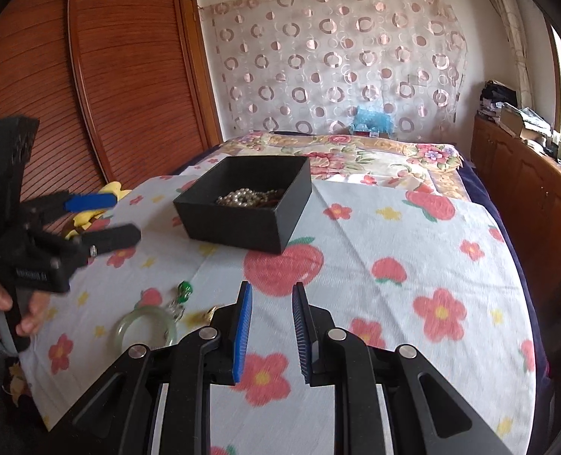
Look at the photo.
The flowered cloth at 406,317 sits 160 mm from the camera.
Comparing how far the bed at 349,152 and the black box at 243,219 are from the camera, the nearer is the black box.
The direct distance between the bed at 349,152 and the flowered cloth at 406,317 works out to 1146 mm.
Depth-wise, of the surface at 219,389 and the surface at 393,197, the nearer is the surface at 219,389.
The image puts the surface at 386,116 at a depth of 1673 mm.
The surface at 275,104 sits 1979 mm from the camera.
